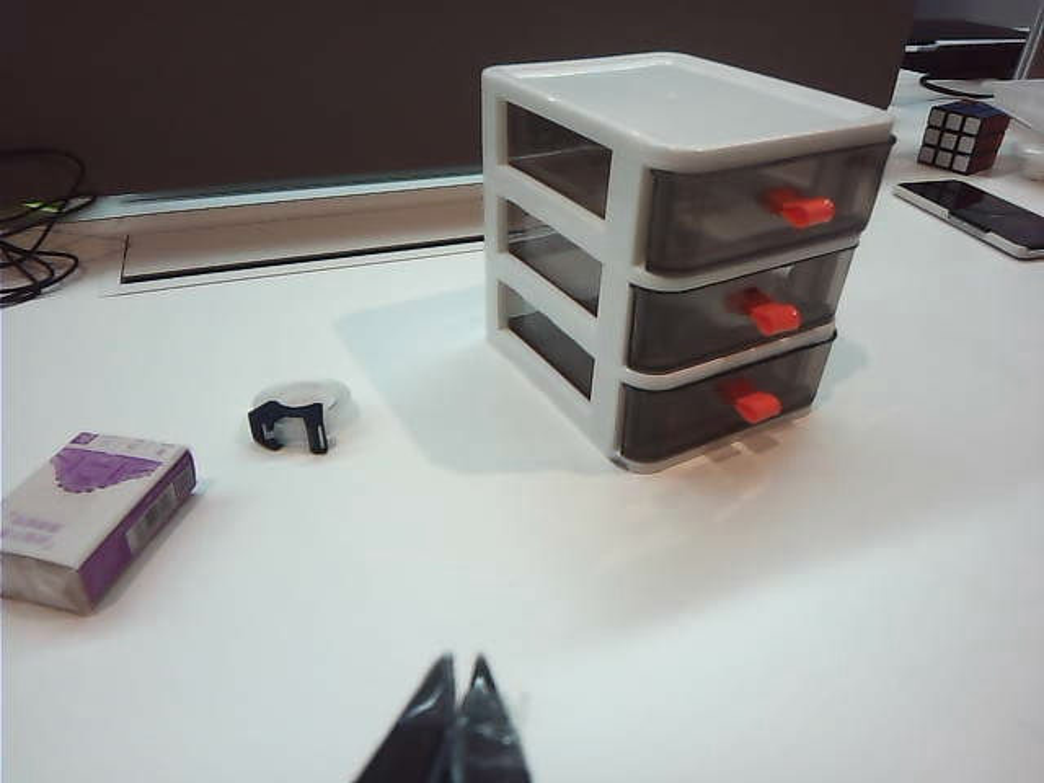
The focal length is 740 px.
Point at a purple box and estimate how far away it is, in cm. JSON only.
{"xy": [92, 516], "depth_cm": 28.9}
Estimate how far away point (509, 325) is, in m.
0.447
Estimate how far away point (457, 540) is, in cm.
32.0
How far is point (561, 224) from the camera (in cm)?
35.2
